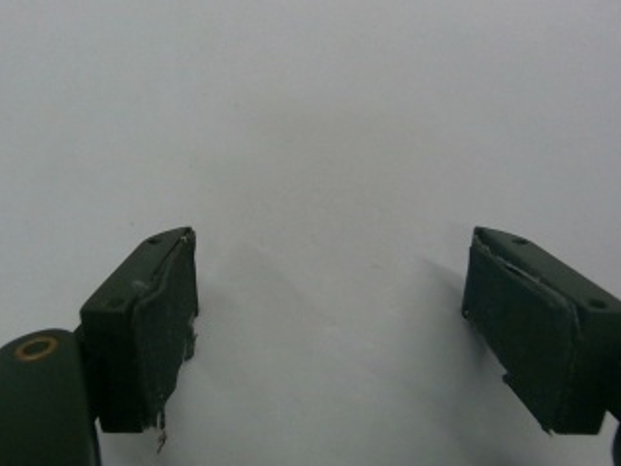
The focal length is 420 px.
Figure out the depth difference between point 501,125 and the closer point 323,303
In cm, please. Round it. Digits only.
4
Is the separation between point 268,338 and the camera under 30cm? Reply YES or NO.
YES
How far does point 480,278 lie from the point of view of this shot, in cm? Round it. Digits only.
10
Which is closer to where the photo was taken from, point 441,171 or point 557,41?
point 441,171
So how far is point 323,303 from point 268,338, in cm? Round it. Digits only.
2
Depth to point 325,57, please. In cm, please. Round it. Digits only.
17
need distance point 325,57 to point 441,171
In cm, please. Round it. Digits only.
7
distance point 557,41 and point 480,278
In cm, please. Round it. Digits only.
14
